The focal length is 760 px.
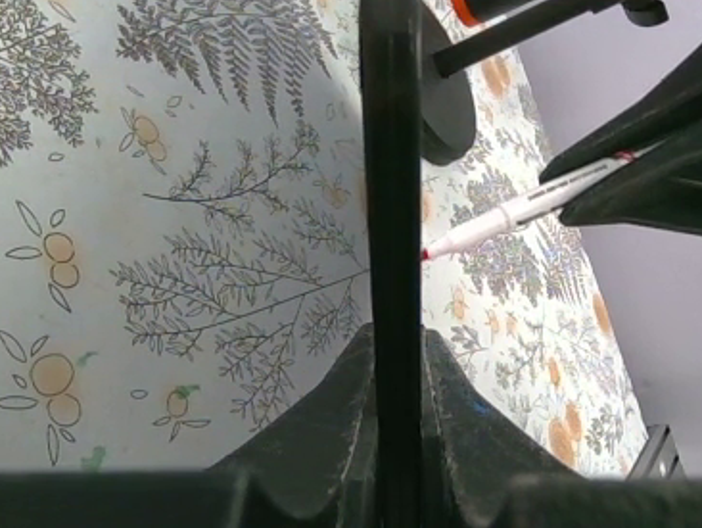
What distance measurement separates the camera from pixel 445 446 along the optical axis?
0.087m

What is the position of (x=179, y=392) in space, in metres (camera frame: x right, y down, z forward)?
(-0.053, 0.040, 0.238)

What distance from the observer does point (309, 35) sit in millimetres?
378

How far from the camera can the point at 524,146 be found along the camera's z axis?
0.632 metres

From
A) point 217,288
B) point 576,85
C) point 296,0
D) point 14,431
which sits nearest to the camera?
point 14,431

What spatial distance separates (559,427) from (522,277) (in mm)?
107

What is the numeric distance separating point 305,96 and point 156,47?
0.092m

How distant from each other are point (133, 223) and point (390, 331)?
0.564ft

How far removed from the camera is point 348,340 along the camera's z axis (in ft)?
1.060

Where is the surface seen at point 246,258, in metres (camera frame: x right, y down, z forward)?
(-0.038, -0.002, 0.284)

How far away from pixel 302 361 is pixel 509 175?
33.4 centimetres

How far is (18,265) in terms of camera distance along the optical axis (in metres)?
0.206

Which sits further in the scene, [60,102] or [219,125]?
[219,125]

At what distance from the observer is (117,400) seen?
219mm

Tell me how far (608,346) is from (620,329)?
85 millimetres

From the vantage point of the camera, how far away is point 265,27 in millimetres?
345

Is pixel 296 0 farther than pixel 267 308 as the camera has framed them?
Yes

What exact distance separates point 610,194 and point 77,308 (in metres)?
0.170

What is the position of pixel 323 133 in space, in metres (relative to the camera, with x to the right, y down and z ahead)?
(-0.013, -0.062, 0.360)

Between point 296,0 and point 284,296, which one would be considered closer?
point 284,296

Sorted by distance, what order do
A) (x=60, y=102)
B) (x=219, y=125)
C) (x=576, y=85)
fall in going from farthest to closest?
(x=576, y=85)
(x=219, y=125)
(x=60, y=102)

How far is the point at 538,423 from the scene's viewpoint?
1.544ft

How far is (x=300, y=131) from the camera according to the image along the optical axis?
344 millimetres
